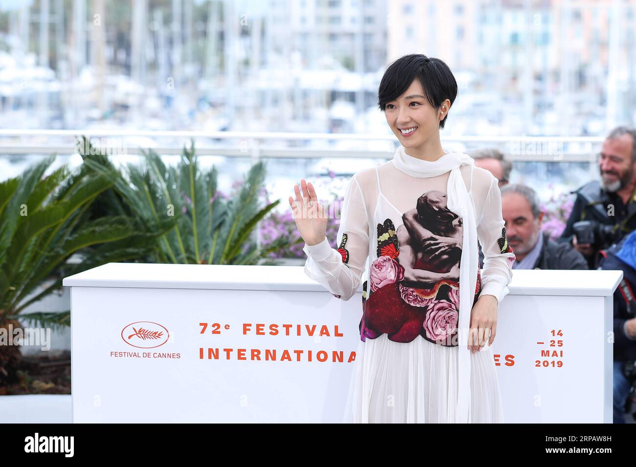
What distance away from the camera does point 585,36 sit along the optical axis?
761 inches

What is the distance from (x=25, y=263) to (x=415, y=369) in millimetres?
3400

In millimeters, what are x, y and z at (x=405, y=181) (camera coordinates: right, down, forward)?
(255, -152, 2252)

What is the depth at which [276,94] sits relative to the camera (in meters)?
18.7

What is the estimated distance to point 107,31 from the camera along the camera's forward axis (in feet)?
85.9

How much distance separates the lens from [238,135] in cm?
597

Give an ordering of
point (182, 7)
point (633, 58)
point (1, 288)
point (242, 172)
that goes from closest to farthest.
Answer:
point (1, 288) → point (242, 172) → point (633, 58) → point (182, 7)

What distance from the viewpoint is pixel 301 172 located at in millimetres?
6324

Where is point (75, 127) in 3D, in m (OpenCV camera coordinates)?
(-6.00, -2.62, 19.05)

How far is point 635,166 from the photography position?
4.56 m

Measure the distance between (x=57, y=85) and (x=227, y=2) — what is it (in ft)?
21.9

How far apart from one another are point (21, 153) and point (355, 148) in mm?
2795

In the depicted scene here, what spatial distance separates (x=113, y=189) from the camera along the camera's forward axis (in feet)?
18.2

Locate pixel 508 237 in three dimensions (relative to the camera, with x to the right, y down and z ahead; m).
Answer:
(0.92, 0.02, 3.71)

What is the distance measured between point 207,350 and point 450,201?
1.06 metres

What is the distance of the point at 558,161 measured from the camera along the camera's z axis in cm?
648

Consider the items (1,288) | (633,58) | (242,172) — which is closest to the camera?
(1,288)

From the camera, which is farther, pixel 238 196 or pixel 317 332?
pixel 238 196

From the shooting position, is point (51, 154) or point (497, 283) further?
point (51, 154)

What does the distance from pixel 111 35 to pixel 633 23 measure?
17003 millimetres

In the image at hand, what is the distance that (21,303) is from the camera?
219 inches

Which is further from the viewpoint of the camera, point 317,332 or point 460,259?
point 317,332
